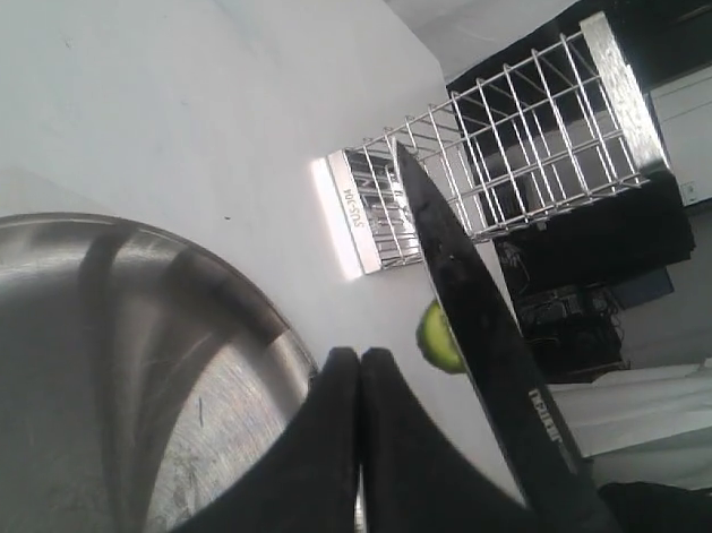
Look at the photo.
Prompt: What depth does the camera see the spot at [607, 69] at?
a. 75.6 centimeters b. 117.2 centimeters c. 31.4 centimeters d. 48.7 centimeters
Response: c. 31.4 centimeters

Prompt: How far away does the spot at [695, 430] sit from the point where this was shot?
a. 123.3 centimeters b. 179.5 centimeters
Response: b. 179.5 centimeters

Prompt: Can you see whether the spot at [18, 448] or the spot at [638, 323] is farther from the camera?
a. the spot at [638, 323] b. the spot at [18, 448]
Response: a. the spot at [638, 323]

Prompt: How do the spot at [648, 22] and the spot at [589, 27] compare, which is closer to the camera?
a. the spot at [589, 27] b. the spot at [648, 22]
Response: a. the spot at [589, 27]

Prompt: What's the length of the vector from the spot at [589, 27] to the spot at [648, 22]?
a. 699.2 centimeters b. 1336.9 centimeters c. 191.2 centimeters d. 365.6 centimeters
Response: c. 191.2 centimeters

